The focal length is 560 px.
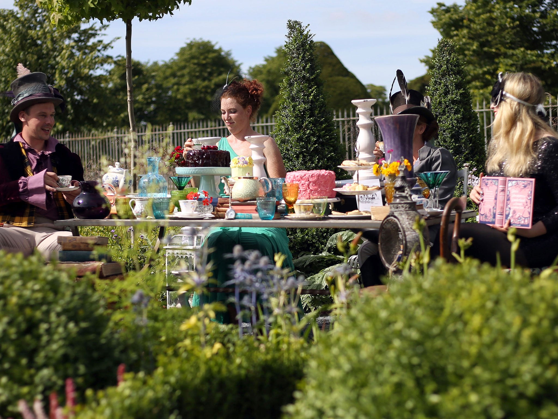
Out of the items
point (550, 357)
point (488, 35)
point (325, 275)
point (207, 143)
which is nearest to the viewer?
point (550, 357)

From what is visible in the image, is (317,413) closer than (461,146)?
Yes

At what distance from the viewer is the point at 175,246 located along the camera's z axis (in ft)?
15.9

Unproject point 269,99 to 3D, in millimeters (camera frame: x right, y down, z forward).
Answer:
(-646, -7159, 36438)

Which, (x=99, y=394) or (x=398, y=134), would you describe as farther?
(x=398, y=134)

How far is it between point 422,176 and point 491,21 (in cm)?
2197

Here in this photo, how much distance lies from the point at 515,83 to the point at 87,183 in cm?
245

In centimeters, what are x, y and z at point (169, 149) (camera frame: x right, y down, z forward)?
(-95, -52, 484)

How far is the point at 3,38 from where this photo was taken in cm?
2039

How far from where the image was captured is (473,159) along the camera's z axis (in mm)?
8648

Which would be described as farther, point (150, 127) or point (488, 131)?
point (488, 131)

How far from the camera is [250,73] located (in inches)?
1655

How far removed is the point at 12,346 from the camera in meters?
1.49

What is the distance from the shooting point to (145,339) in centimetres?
176

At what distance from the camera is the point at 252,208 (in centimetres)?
312

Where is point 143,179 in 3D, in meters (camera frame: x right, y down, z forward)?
(-0.80, -0.18, 3.31)

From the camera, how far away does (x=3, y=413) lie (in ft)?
4.94

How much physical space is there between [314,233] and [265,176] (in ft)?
9.54

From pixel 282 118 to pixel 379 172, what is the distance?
4233mm

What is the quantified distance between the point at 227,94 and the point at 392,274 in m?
2.51

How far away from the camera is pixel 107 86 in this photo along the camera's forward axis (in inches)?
969

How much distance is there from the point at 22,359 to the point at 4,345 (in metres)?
0.06

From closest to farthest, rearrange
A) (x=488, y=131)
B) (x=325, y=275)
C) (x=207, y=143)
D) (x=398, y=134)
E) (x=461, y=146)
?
(x=398, y=134) < (x=207, y=143) < (x=325, y=275) < (x=461, y=146) < (x=488, y=131)
